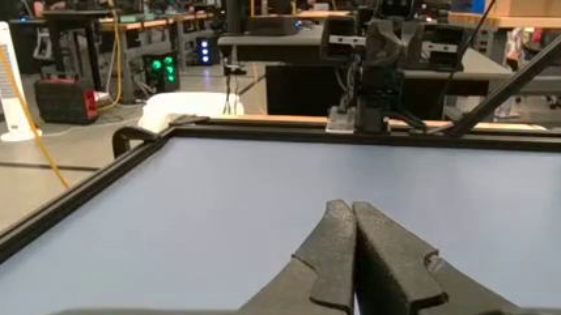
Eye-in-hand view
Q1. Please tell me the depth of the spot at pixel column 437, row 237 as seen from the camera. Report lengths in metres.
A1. 0.471

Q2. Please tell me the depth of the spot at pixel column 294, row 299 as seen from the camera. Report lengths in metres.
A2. 0.061

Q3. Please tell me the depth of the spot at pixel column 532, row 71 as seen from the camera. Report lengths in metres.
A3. 0.695

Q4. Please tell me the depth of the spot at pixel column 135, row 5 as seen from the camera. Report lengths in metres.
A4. 5.088

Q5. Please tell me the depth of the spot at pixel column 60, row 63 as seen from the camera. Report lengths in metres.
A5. 4.618

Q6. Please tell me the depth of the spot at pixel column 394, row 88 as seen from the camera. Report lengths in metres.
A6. 0.729

